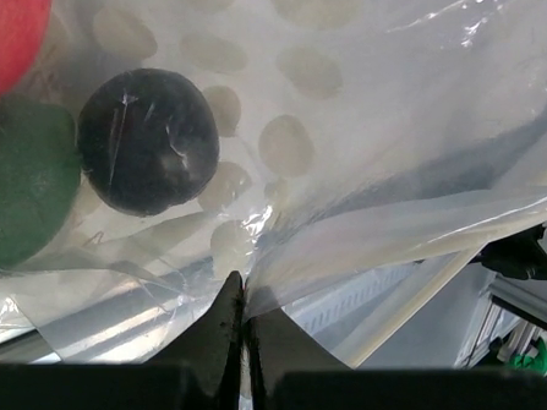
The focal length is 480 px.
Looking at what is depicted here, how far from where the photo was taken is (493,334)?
1.094 metres

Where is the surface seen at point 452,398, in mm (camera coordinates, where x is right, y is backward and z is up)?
(12, -32, -13)

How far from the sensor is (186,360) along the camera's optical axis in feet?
0.257

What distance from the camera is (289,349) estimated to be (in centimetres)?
8.5

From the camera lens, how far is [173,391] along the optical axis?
3.4cm

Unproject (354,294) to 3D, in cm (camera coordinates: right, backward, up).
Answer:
(8.7, -51.6, -9.5)

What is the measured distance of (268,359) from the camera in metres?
0.080

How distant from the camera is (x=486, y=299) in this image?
2.962 feet

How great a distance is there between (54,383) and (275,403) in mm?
17

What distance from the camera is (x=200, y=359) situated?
0.080m

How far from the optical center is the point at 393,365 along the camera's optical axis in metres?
0.708

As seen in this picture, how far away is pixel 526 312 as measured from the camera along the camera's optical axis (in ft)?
2.853

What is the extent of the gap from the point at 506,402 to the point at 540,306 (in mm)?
938

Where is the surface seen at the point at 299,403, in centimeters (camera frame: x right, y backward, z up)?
(0.2, -3.4, -1.4)
